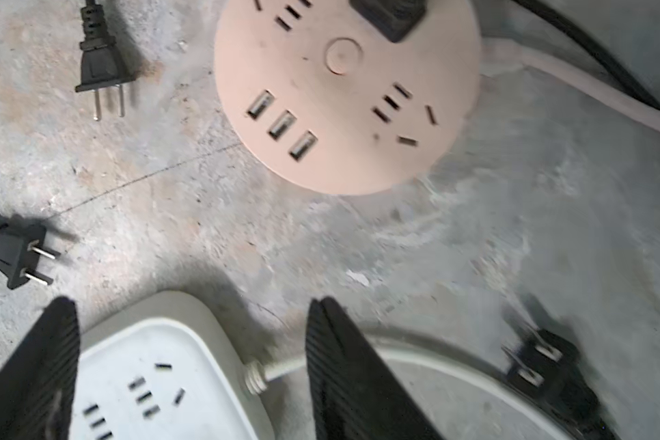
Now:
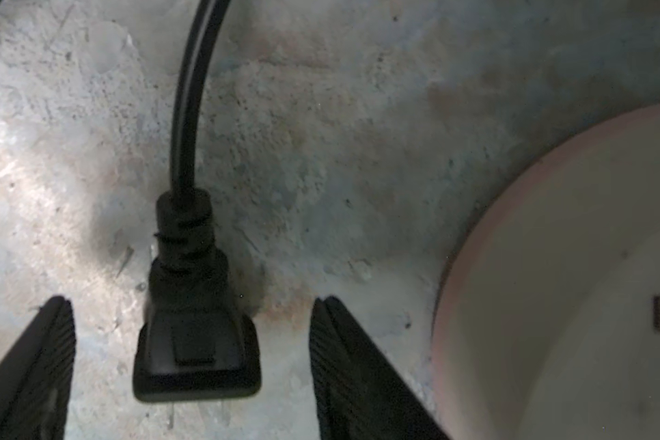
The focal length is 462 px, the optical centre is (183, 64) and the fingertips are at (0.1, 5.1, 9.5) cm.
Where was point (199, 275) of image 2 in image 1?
[98, 35]
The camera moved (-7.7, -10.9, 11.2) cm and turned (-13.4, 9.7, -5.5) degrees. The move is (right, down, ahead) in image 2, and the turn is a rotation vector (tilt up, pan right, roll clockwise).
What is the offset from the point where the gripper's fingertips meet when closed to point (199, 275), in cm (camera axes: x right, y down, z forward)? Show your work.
Match in image 1: (98, 35)
Lens distortion: small
Without the rotation = (98, 35) rotated by (13.4, -9.7, 5.5) degrees = (16, -95)
Parallax in y = -95 - 275 = -370 px
Pixels from centre = -95 - 64 = -159 px
Depth = (focal length × move down - pixels from centre × move ahead) / parallax = (462 × (-10.9) - (-159) × 11.2) / (-370) = (-5035.8 - (-1780.8)) / (-370) = -3255 / (-370) = 8.8 cm
Right of the camera ≈ 0.3 cm
Down from the camera ≈ 3.8 cm
From the fingertips = (right, down, depth) - fingertips = (0.3, 3.8, 8.8) - (0.1, 5.1, 9.5) = (0.2, -1.3, -0.7) cm
Between the fingers? maybe
